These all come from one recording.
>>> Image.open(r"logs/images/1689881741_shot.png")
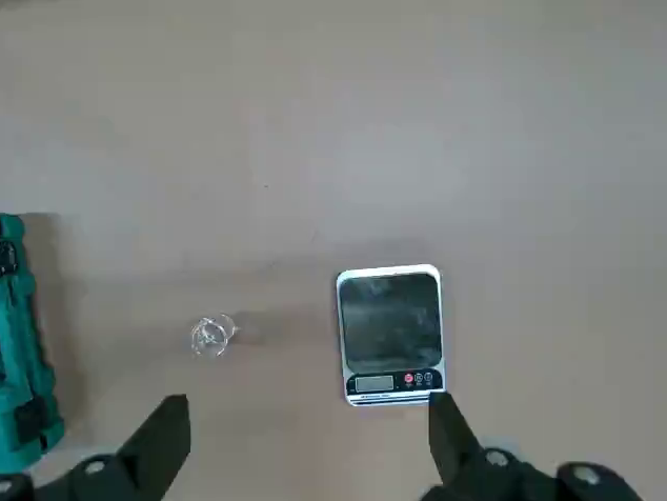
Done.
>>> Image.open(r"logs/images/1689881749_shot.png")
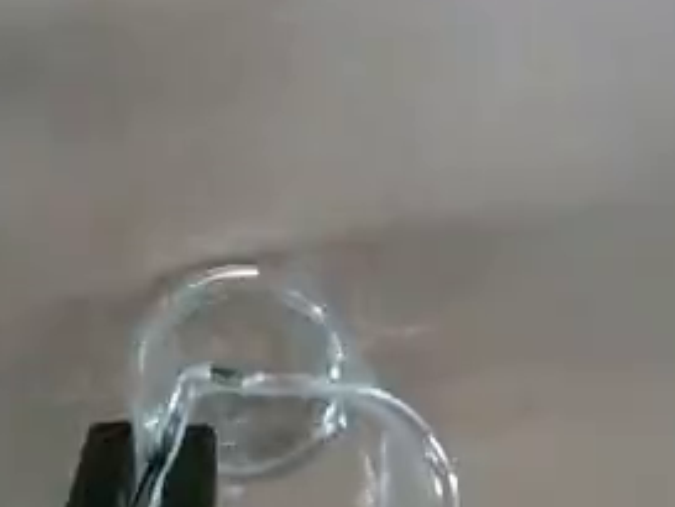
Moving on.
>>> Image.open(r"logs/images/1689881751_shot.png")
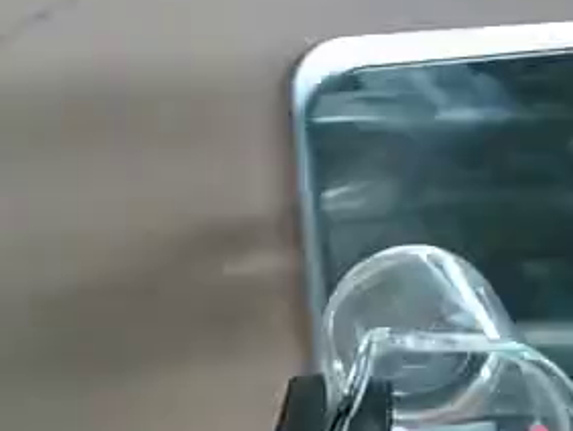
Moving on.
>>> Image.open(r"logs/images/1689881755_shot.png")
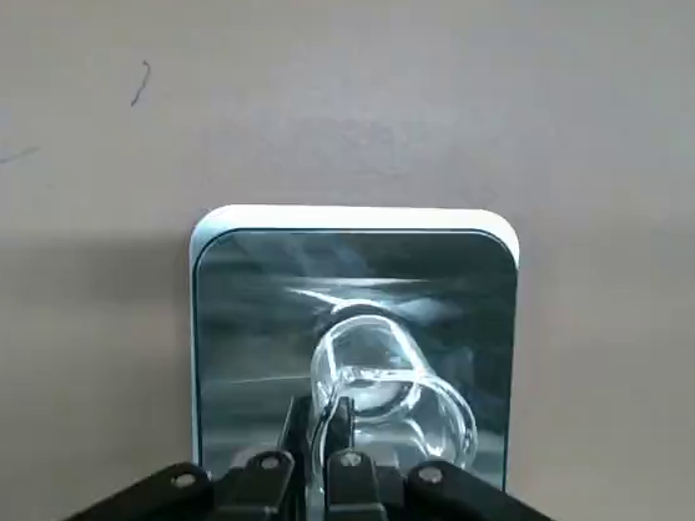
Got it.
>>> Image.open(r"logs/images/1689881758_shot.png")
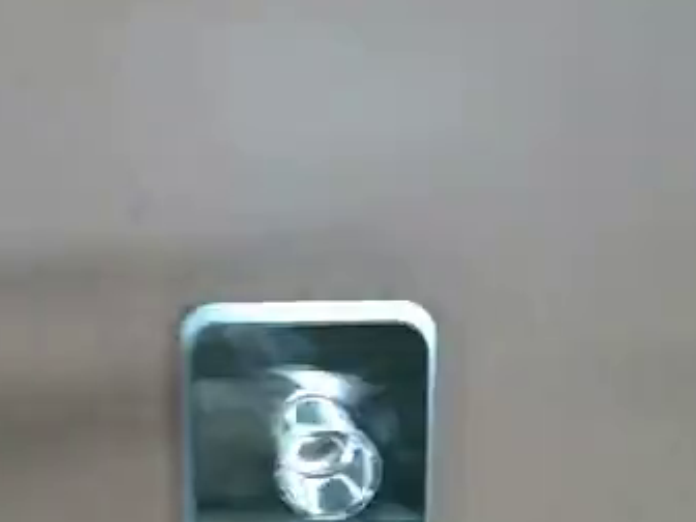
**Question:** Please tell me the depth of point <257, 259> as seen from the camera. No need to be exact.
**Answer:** 0.48 m

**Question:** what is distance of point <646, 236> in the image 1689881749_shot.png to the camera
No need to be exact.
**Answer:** 0.21 m

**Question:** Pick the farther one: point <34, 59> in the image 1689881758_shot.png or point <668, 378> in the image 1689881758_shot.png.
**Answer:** point <668, 378> in the image 1689881758_shot.png

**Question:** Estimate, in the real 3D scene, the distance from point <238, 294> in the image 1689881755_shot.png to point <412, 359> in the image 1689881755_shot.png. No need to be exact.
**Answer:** 0.08 m

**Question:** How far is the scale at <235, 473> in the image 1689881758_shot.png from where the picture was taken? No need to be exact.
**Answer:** 0.47 m

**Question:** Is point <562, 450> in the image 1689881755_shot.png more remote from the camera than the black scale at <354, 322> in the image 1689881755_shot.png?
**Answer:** yes

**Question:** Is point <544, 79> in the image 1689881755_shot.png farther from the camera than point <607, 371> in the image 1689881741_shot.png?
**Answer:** no

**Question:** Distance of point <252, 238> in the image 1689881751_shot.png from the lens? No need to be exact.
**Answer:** 0.32 m

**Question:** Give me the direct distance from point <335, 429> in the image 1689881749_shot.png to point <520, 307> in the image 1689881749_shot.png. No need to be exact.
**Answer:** 0.05 m

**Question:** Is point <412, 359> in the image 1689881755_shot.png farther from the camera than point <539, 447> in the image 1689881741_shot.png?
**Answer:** no

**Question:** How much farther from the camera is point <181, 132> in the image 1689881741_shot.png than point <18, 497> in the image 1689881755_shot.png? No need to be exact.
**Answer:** 0.34 m

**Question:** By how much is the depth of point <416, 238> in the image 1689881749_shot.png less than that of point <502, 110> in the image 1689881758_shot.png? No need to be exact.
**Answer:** 0.29 m

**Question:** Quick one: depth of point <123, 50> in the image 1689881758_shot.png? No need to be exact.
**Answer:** 0.45 m

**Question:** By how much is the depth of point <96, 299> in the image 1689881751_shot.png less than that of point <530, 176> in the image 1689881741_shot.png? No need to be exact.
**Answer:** 0.26 m

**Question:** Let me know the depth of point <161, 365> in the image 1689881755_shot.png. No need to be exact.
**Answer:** 0.23 m

